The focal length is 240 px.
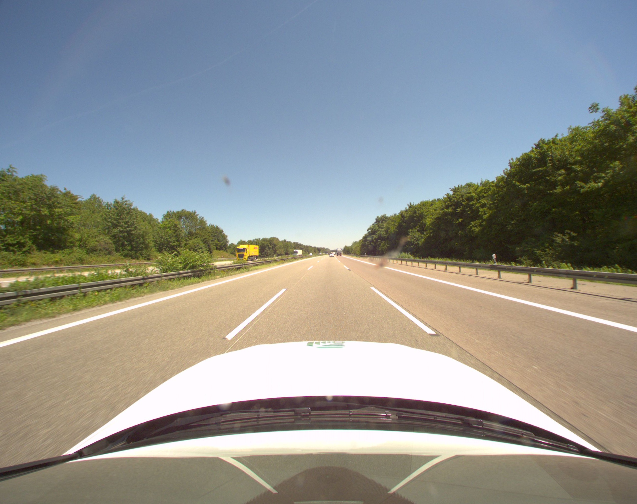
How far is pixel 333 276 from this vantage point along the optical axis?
602 inches

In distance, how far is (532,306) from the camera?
6.53 m

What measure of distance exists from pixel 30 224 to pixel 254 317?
132 feet

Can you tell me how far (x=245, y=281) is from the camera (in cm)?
1313

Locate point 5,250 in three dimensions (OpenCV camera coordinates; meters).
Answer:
(-32.03, 0.03, 24.03)

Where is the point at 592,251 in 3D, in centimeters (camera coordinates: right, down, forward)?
(1845, 9, 1629)

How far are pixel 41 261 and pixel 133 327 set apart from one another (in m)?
33.8

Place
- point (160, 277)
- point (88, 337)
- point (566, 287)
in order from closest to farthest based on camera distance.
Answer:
1. point (88, 337)
2. point (566, 287)
3. point (160, 277)

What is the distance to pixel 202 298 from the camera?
8.37 m

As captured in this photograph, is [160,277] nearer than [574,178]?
Yes

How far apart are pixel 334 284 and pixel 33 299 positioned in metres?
9.98

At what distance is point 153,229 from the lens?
155ft

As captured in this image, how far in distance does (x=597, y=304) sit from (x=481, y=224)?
26685 mm

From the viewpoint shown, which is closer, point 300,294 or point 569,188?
point 300,294

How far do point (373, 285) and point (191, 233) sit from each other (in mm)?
66639

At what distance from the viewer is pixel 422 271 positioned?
737 inches

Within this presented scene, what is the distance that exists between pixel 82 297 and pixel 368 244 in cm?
7469

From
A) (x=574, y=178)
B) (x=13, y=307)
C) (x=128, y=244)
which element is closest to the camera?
(x=13, y=307)

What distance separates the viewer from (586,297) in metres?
7.66

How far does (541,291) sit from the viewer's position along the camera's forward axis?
344 inches

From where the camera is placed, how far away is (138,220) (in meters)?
46.0

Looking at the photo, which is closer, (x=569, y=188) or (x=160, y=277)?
(x=160, y=277)

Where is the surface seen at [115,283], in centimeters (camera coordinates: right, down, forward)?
(-792, 124, 912)
